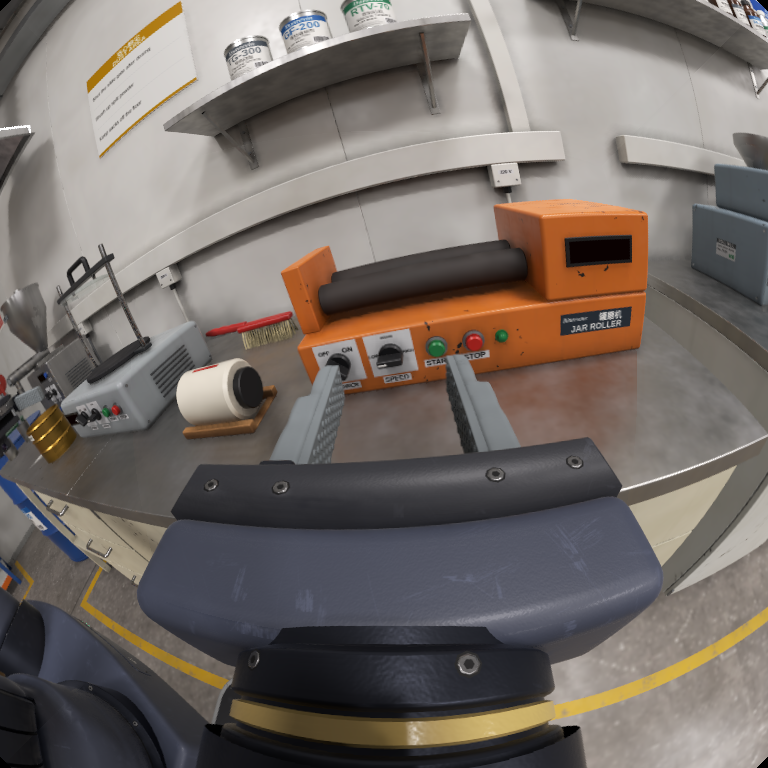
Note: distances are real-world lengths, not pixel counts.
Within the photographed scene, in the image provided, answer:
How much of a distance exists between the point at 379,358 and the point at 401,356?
0.029 meters

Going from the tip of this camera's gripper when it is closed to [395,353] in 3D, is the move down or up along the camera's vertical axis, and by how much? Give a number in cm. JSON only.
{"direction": "up", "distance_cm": 3.7}

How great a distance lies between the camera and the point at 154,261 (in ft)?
2.673

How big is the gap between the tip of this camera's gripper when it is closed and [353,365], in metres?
0.294

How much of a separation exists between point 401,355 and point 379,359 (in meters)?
0.029

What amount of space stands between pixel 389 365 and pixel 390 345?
0.028 m

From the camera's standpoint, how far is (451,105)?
0.577 meters

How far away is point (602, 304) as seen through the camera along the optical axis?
36.1cm

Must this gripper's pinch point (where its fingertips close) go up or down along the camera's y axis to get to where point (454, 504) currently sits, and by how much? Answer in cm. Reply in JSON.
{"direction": "down", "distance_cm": 2.8}

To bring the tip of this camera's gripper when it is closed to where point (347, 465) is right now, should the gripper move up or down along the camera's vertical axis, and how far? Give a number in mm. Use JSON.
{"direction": "down", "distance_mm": 23}

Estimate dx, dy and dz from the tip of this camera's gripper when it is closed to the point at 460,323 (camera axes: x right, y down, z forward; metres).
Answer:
(0.094, -0.075, 0.239)

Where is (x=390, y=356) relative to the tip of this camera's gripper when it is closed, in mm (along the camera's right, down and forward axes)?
(3, -32, 255)

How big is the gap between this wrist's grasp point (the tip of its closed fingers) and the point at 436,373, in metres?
0.293

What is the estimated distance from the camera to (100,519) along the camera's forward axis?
50.7 centimetres

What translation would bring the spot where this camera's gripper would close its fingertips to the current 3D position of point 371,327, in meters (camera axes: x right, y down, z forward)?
(-0.022, -0.074, 0.272)

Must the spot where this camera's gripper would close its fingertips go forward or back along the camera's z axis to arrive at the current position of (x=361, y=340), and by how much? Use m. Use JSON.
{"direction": "forward", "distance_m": 0.267}

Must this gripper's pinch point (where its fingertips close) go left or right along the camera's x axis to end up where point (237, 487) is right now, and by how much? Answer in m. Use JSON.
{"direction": "left", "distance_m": 0.042}

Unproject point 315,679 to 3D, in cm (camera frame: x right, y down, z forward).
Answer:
(-0.9, 3.8, 2.9)

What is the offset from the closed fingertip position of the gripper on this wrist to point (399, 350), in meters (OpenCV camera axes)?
(0.015, -0.041, 0.260)

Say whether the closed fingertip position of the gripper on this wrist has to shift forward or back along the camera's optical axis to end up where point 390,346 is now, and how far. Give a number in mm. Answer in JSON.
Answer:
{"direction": "forward", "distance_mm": 258}
